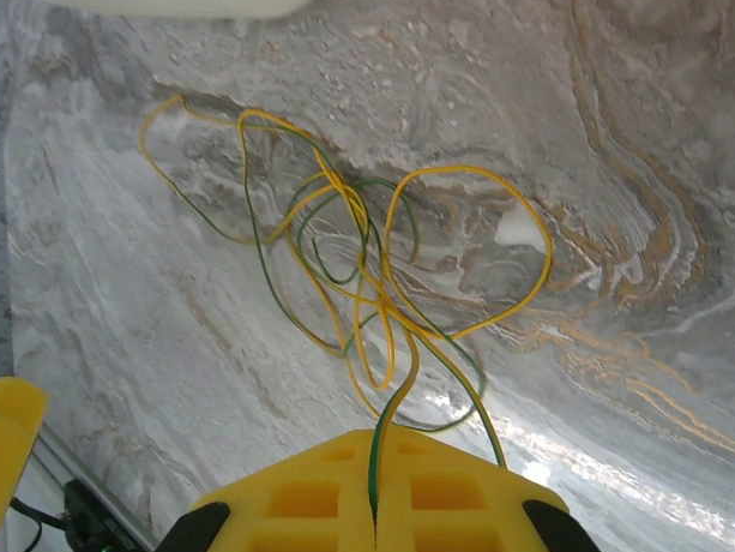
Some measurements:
**For this image, is the camera closer to the surface at (410, 466) or not, when compared with the surface at (519, 93)? (yes/no)**
Yes

**distance camera the surface at (495, 184)
Give it in metres. Number only.**
0.168

**How far does the camera sit from the surface at (666, 417) in metres? Number only.**
0.144

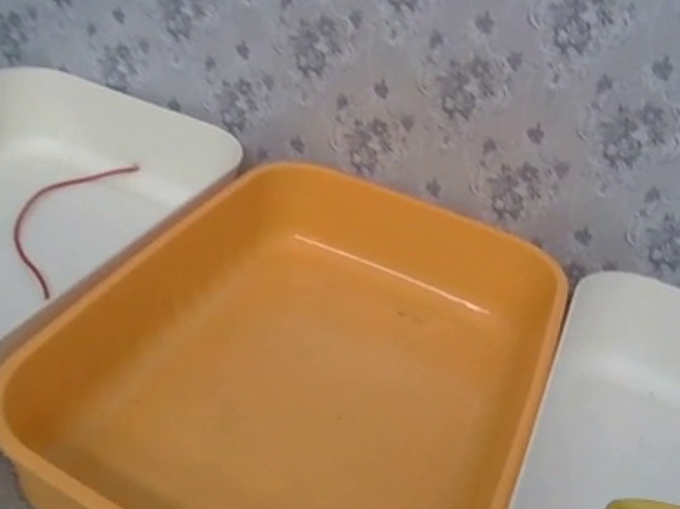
**For this image, is the camera closer to the surface at (19, 351) or not, when compared with the surface at (517, 133)? (yes/no)**
Yes

**distance camera the surface at (553, 279)
Give it in metres. Number only.**
0.508

**How far does the camera sit from the surface at (342, 369) in metres? Number only.**
0.484

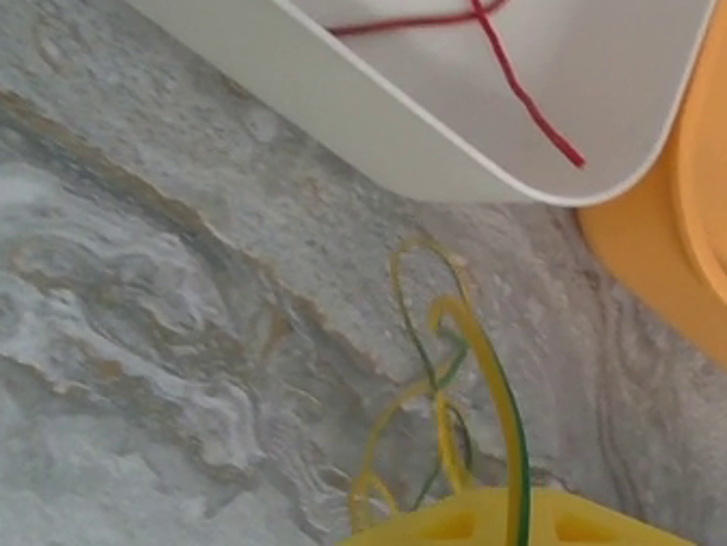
**distance camera the surface at (620, 169)
Give it in metres. Number only.**
0.244

**How far does the camera sit from the surface at (50, 63) in metres? Number only.**
0.238

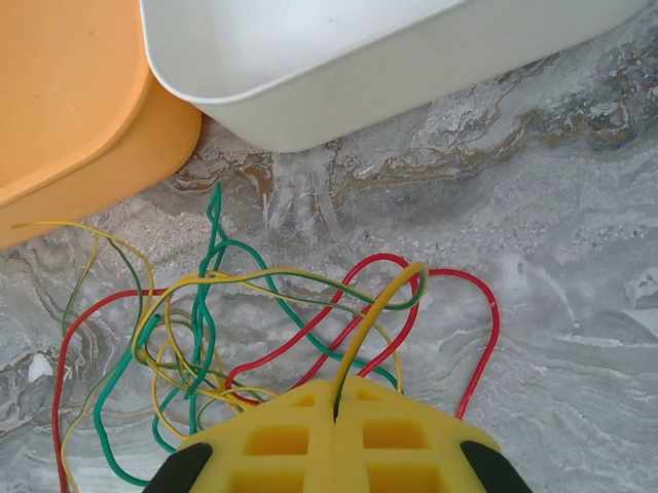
**distance camera the surface at (589, 49)
Give it in metres. Number only.**
0.201

**How far does the camera sit from the surface at (242, 395) in metres? Number only.**
0.220

